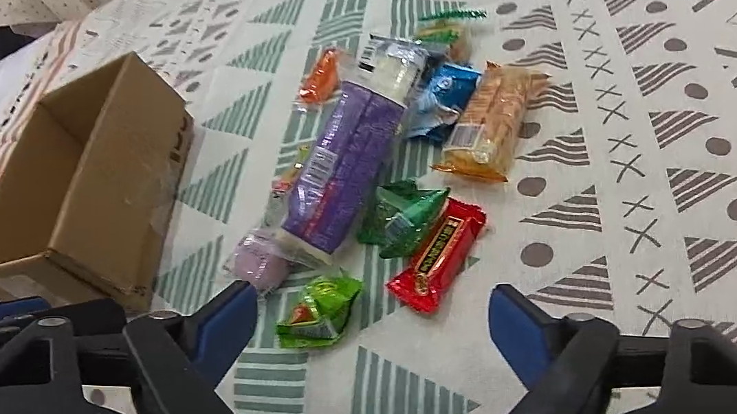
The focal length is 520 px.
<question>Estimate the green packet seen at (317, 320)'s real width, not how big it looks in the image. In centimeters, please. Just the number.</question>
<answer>3.1</answer>
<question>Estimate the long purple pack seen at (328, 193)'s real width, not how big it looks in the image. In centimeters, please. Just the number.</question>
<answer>4.2</answer>
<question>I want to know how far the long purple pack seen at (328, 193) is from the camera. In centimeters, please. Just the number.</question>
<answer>29.9</answer>
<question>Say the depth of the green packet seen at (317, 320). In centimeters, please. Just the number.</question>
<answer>27.2</answer>
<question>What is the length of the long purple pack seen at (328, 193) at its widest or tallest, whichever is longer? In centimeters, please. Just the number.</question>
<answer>10.7</answer>
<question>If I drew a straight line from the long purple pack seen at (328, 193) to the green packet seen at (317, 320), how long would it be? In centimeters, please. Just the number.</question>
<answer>7.4</answer>
